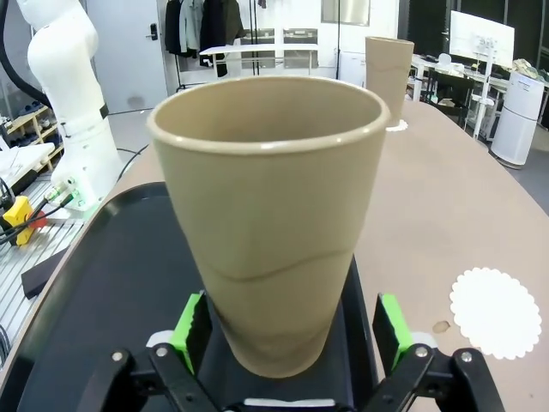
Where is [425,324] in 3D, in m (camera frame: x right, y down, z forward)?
(0.113, 0.082, 0.203)

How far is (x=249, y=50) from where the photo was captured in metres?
2.795

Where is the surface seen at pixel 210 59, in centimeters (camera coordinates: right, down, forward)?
(-72.8, -175.3, 310.1)

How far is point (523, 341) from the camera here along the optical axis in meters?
0.174

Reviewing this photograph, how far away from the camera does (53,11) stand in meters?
0.366

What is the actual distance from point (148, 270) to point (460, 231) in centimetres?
31.0

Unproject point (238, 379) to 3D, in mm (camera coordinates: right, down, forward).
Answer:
(-23, 105, 176)

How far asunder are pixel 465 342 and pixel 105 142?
662 millimetres

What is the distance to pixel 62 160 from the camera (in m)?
0.547

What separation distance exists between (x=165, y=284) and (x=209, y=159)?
0.197m

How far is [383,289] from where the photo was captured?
0.233m

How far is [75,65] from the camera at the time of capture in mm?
407

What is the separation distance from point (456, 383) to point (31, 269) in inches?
24.14

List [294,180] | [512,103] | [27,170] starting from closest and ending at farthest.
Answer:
[294,180] < [27,170] < [512,103]

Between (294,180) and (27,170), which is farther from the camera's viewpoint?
(27,170)

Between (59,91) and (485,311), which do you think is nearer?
(485,311)

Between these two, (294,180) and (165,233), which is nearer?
(294,180)

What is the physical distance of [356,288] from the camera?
21.8 cm

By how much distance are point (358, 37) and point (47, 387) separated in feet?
13.662

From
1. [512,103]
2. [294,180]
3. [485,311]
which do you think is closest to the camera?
[294,180]

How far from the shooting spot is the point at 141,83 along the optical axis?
11.232ft

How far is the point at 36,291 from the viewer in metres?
0.400

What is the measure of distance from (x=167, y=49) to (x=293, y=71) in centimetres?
162.2
